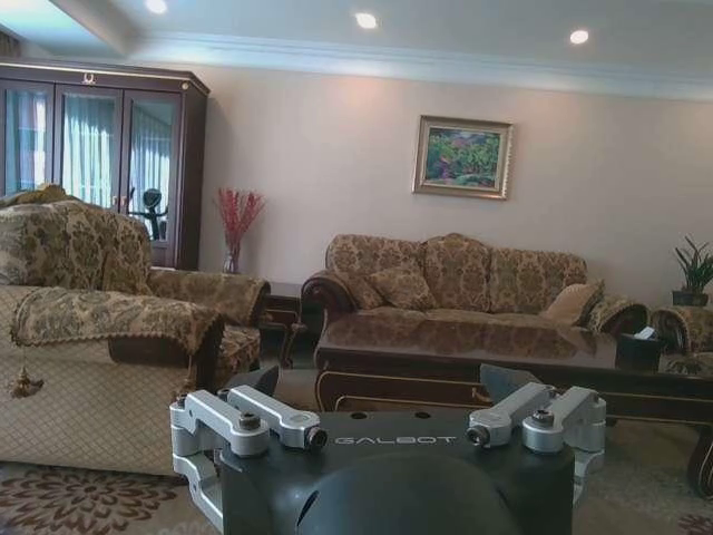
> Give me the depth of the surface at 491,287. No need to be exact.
From the lens, the surface at 491,287 is about 12 feet away.
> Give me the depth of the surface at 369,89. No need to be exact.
From the lens, the surface at 369,89 is about 12 feet away.
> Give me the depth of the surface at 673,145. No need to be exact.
From the lens, the surface at 673,145 is about 12 feet away.
